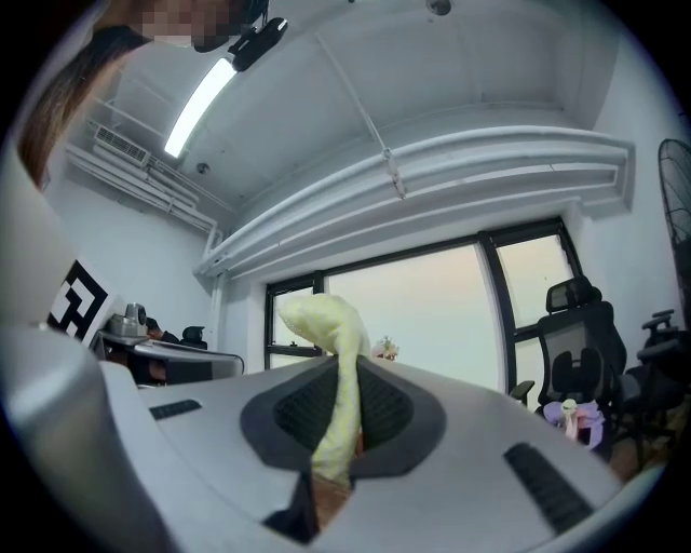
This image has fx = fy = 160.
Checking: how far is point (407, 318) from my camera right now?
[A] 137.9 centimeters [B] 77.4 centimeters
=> A
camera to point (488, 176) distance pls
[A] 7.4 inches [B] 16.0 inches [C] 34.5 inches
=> C
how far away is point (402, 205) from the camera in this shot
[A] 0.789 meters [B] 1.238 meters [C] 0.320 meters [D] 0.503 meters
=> B
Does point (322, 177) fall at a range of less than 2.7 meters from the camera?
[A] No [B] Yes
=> B
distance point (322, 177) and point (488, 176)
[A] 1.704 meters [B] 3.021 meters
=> A
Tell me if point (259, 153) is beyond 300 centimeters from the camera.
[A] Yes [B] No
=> B
